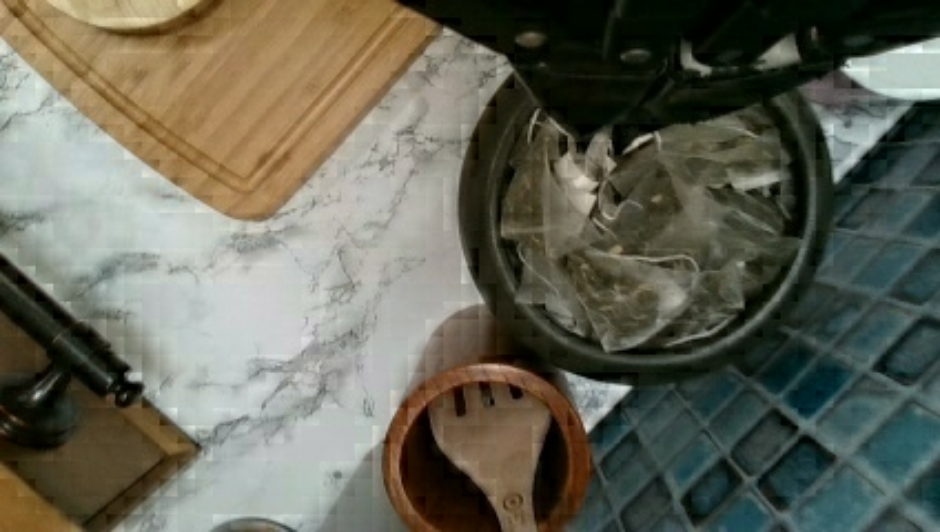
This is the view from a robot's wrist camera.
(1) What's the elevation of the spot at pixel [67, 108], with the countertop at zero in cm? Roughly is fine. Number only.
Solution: 0
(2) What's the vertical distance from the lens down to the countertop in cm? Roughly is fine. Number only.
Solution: 43
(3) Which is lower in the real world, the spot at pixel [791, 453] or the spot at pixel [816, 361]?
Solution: spot at pixel [816, 361]
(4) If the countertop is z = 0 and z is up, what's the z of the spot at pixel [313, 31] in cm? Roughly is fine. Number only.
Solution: 2
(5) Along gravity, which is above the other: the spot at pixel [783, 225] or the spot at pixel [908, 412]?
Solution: spot at pixel [908, 412]
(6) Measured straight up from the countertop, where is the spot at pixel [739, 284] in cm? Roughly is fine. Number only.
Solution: 14
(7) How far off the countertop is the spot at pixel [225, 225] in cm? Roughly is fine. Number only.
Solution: 0
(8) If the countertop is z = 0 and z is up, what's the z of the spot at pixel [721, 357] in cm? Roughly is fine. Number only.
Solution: 14
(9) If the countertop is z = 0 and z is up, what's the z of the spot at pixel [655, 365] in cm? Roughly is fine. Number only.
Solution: 14
